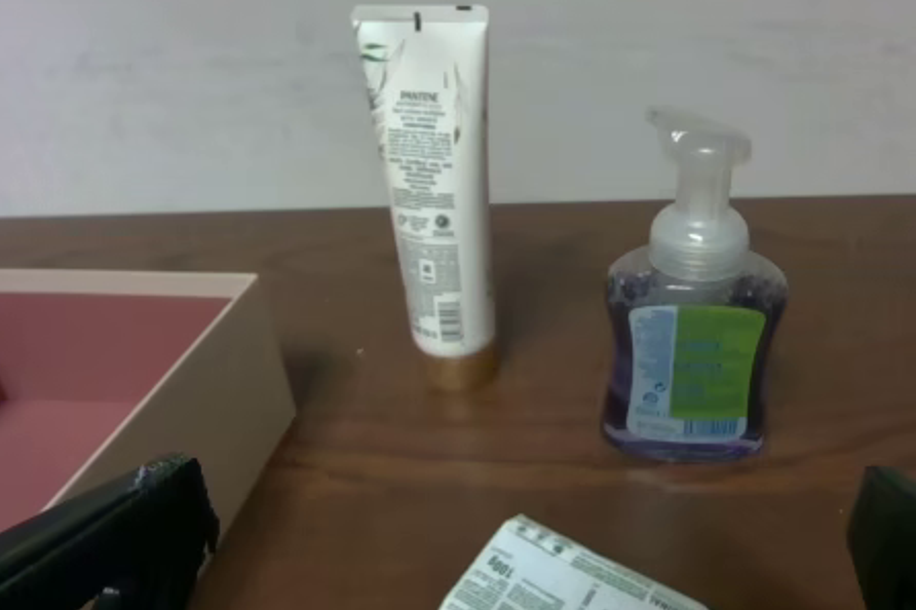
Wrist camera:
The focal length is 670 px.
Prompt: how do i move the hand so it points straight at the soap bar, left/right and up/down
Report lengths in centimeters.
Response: right 0.7 and down 13.6

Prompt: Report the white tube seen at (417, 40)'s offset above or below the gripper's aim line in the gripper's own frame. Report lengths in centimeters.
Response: up 4.2

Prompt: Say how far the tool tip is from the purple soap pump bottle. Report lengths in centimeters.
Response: 20.5

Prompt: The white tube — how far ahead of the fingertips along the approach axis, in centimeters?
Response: 25.8

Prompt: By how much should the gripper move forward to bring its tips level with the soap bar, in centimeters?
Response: 10.1

